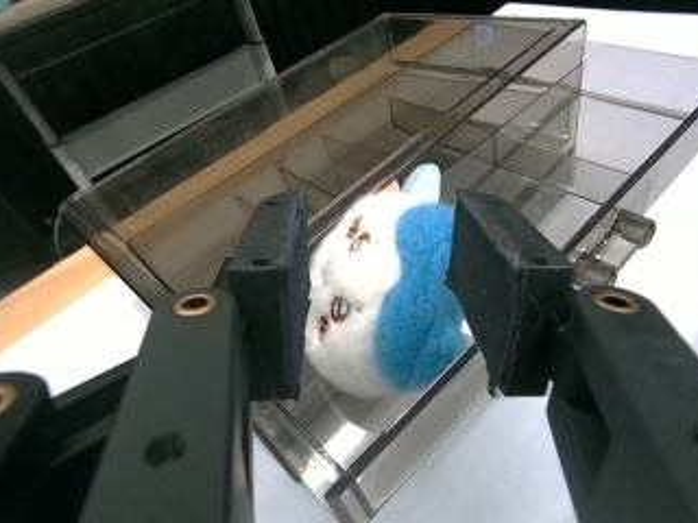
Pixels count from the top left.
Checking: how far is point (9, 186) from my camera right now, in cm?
135.3 cm.
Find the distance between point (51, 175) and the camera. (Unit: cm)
142.2 cm.
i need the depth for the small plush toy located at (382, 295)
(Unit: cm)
13.0 cm.
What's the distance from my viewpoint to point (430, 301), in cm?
12.6 cm.
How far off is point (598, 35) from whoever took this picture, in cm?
45.1 cm.
